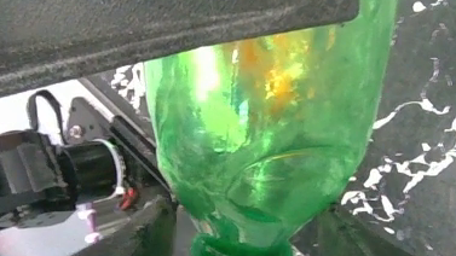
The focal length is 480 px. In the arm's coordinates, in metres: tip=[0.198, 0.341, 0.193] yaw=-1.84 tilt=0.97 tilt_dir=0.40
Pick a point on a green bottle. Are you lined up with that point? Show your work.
Green bottle: at (264, 120)
Spot straight below the gripper: (245, 209)
Gap right in the image ≈ 0.031 m
Gap up in the image ≈ 0.032 m
Image right, in the arm's axes = (cos(yaw), sin(yaw)) = (cos(-1.84), sin(-1.84)) = (-0.266, -0.964)
Image up, in the arm's axes = (-sin(yaw), cos(yaw)) = (0.964, -0.266)
Move = gap right * image right + gap up * image up = 0.031 * (-0.266, -0.964) + 0.032 * (0.964, -0.266) = (0.023, -0.038) m
Target = tip + move = (0.198, 0.341) + (0.023, -0.038) = (0.221, 0.303) m
Distance to move = sqrt(0.023^2 + (-0.038)^2) = 0.044 m
Lined up (within 0.02 m)? 0.044 >= 0.02, so no
